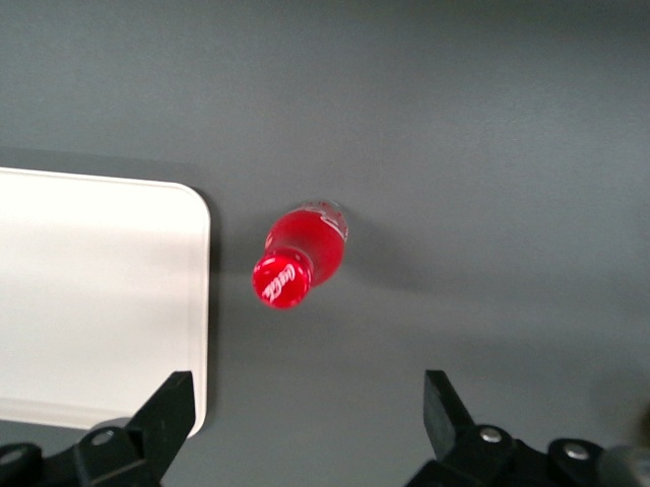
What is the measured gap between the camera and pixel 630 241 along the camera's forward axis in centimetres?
35.8

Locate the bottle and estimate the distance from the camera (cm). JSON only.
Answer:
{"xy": [297, 259], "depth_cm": 19.3}

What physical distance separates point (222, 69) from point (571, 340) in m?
0.42

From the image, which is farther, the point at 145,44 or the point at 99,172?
the point at 99,172

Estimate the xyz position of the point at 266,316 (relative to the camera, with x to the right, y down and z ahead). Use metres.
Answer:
(-0.063, 0.072, 0.389)

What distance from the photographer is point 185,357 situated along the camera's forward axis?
15.71 inches

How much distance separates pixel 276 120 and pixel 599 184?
0.30m

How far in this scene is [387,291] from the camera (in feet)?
1.24

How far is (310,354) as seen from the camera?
1.292 feet

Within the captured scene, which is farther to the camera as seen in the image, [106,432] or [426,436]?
[426,436]

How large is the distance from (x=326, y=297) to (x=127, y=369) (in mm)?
224

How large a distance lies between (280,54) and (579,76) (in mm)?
261

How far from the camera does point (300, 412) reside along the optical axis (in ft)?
1.33

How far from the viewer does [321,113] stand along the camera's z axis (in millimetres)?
352

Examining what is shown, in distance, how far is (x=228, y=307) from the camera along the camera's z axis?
0.39 metres

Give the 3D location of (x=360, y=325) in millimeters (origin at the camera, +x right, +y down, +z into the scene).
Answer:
(30, 80, 385)

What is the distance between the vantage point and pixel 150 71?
35.3 cm
